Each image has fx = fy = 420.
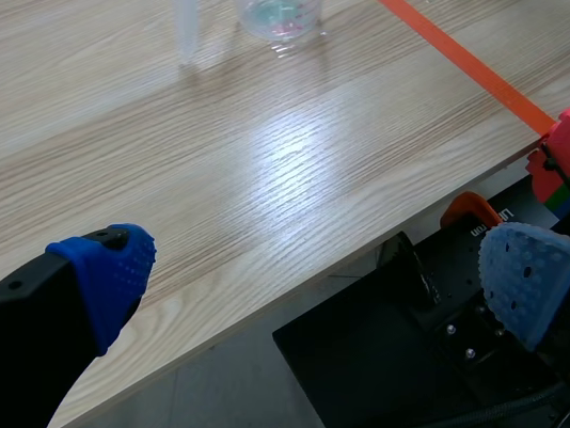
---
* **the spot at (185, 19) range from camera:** 32.6 cm
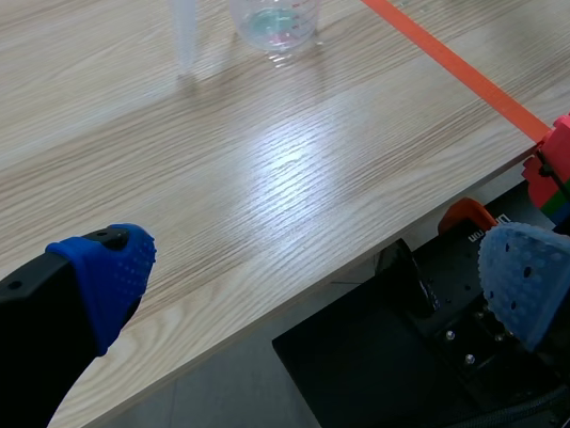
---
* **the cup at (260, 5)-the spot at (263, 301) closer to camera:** the spot at (263, 301)
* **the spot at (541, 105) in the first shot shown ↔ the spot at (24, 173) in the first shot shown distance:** 39.1 cm
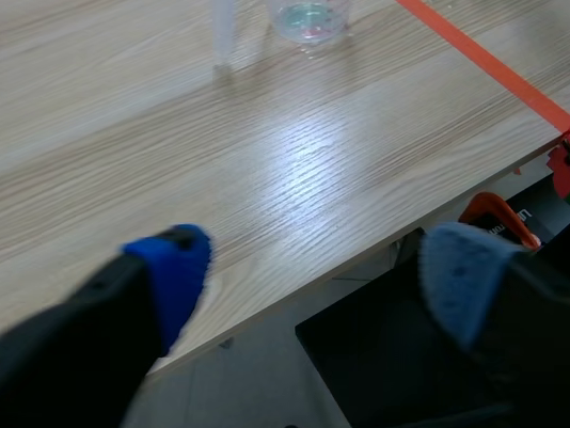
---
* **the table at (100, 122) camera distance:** 34.6 cm
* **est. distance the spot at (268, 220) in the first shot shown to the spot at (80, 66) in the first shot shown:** 22.2 cm
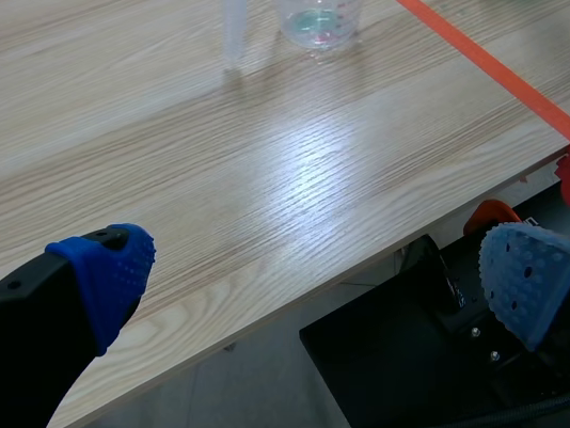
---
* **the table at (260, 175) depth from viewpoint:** 31.5 cm
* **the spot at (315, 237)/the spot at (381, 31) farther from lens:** the spot at (381, 31)
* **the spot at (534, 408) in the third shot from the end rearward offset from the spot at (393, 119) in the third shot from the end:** 5.4 cm
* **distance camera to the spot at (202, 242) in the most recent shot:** 28.8 cm
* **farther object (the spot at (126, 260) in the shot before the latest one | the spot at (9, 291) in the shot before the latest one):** the spot at (9, 291) in the shot before the latest one
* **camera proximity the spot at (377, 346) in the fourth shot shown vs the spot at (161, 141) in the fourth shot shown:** the spot at (161, 141) in the fourth shot shown
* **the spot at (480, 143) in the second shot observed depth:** 31.2 cm
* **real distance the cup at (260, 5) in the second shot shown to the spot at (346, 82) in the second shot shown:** 9.0 cm
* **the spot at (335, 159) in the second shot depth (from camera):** 30.8 cm
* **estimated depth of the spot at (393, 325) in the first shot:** 46.9 cm
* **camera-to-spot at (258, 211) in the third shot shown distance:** 29.6 cm
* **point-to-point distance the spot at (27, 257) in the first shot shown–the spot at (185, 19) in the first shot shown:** 20.8 cm
